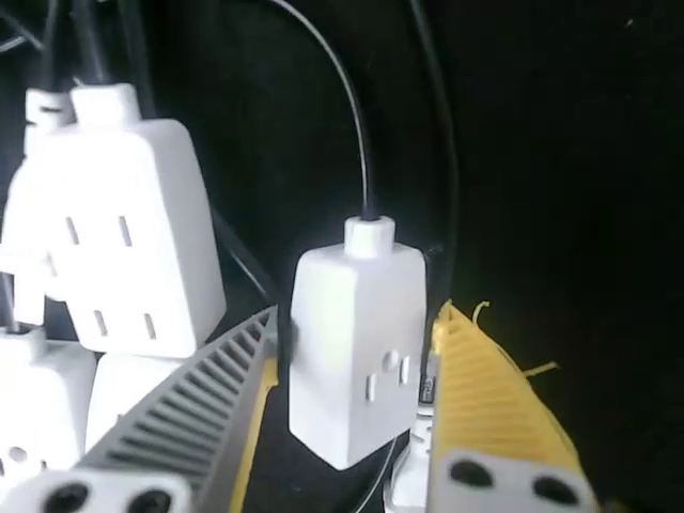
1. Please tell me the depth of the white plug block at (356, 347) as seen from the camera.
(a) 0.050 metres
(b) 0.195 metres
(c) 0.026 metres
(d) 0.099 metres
d
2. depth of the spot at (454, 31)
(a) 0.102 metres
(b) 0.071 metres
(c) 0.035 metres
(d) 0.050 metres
a
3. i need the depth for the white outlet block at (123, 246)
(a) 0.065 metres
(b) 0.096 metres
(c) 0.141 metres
b
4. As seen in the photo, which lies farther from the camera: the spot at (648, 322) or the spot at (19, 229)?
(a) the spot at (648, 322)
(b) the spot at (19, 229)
a
